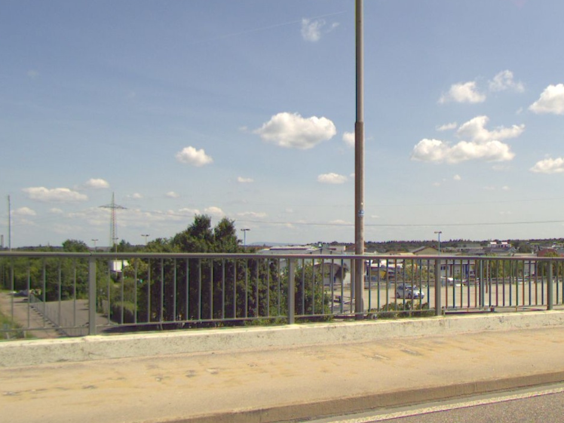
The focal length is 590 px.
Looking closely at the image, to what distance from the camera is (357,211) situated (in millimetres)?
8692

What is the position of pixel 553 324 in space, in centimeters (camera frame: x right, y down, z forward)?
(447, 178, 921)

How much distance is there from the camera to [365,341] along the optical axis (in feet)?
25.1

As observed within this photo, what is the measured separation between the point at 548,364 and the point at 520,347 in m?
0.99

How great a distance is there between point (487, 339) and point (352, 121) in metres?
3.60

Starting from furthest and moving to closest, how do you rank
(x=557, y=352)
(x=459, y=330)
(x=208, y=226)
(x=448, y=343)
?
(x=208, y=226) → (x=459, y=330) → (x=448, y=343) → (x=557, y=352)

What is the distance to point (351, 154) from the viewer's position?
8750mm

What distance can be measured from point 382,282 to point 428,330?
38.1 inches

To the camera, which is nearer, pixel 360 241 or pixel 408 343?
pixel 408 343

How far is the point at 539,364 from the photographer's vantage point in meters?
6.26

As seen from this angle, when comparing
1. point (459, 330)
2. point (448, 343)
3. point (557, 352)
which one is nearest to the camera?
point (557, 352)

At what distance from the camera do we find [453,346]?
728 cm

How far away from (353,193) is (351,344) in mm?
2242

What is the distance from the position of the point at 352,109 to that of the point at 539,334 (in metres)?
4.19

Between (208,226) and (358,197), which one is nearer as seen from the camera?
(358,197)

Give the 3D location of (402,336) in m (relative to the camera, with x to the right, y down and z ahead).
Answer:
(1.72, 1.69, 8.08)

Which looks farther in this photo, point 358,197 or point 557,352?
point 358,197

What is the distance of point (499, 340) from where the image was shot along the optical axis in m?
7.75

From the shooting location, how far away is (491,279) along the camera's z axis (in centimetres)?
944

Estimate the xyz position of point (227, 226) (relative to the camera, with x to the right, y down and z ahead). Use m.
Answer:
(-4.25, 1.21, 47.97)

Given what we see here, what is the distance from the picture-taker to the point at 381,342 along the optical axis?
7.48 m

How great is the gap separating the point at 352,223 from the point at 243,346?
253 centimetres

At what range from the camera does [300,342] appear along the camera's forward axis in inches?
300
